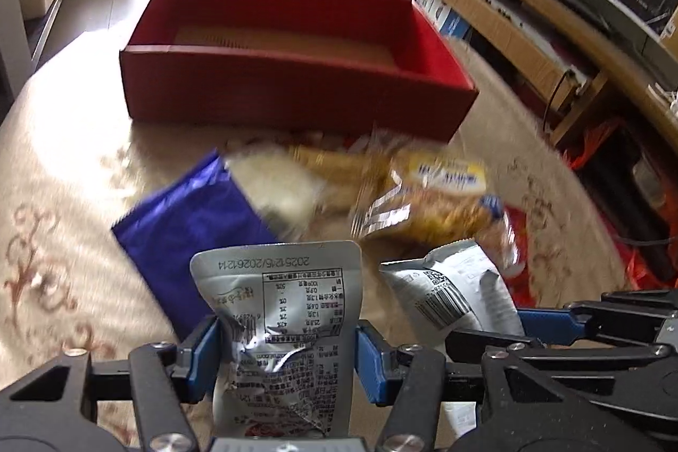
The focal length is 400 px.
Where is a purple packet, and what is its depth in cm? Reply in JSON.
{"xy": [204, 212], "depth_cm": 20.4}
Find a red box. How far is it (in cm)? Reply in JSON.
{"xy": [237, 65], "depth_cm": 25.3}
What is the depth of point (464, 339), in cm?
16.3
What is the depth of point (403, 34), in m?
0.395
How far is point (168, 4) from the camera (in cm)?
34.7
